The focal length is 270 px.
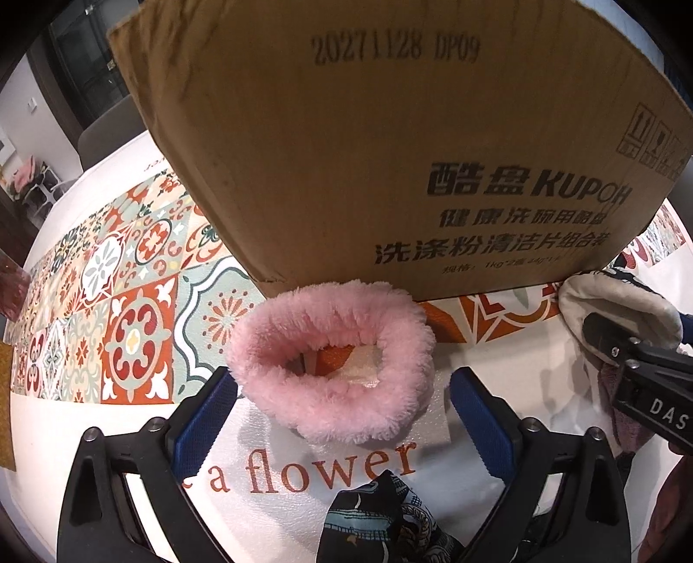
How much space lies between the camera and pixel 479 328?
13.7 centimetres

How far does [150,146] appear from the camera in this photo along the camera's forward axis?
34.0 centimetres

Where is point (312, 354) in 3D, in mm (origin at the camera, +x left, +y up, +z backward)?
(17, -32, -142)

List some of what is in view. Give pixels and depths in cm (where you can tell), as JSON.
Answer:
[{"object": "cardboard box", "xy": [390, 143], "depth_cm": 5.5}, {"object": "pink fluffy ring", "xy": [331, 360]}]

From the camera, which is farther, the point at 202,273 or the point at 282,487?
the point at 202,273

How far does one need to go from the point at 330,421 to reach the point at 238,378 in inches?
1.47

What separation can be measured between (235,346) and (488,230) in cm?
10.5

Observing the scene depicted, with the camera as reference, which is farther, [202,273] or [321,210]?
[202,273]

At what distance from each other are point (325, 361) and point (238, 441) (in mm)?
68

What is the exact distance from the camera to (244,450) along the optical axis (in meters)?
0.120

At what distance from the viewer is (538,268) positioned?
0.386 feet

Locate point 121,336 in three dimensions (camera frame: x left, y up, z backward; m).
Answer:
(0.183, -0.034, -0.162)

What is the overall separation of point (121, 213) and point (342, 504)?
379mm

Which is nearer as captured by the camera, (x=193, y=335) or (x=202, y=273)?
(x=193, y=335)

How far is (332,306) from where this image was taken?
9.6 centimetres

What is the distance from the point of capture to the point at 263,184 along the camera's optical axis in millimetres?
64

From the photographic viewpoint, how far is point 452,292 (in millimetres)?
136

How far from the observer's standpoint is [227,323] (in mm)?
156
